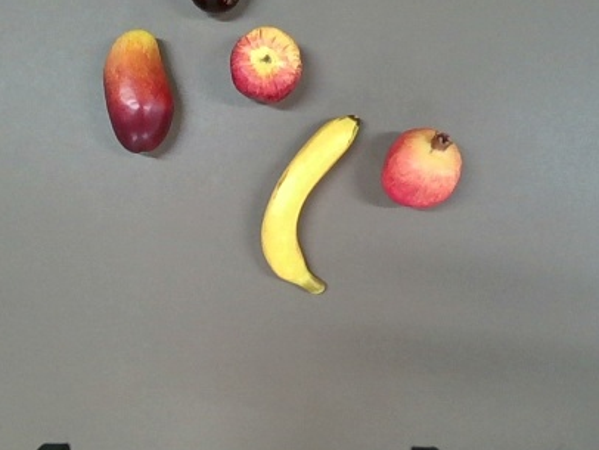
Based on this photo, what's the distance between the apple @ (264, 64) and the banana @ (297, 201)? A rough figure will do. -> 0.14 m
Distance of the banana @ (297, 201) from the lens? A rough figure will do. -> 0.59 m
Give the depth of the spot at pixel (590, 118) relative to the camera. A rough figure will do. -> 0.62 m
